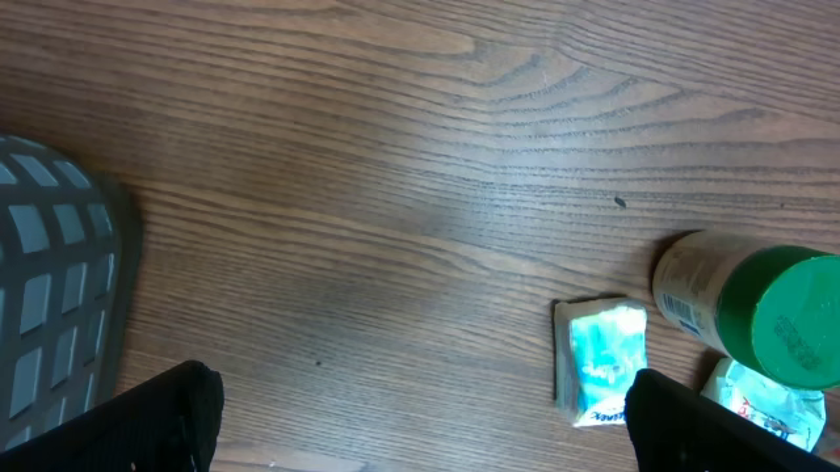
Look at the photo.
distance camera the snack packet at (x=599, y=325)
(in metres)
That's 0.249 metres.
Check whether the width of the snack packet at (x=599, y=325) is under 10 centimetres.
yes
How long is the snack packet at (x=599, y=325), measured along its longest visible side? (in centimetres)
around 7.4 centimetres
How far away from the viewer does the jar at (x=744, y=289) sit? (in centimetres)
20.0 centimetres from the camera.
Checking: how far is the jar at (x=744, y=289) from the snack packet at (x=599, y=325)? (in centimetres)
Around 7.5 centimetres, point to point.
